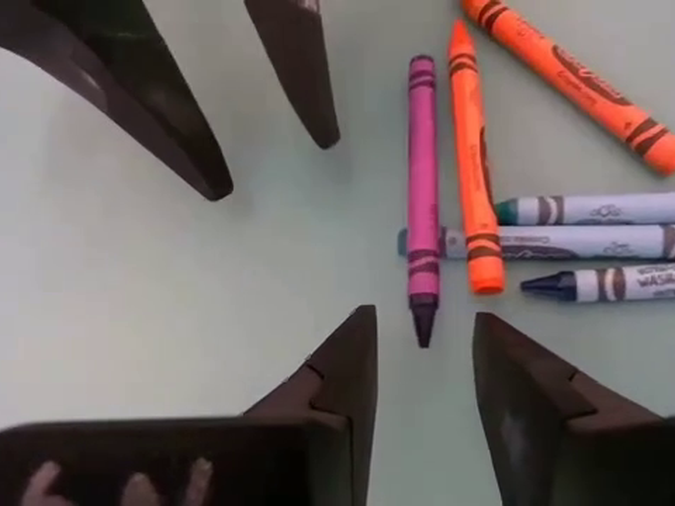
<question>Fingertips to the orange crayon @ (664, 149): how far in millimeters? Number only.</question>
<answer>78</answer>
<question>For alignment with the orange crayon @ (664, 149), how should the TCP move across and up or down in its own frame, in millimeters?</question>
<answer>right: 63, up: 40</answer>
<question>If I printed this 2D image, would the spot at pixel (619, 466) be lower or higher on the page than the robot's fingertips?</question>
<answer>lower</answer>
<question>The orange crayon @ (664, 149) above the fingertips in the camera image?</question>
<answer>yes</answer>
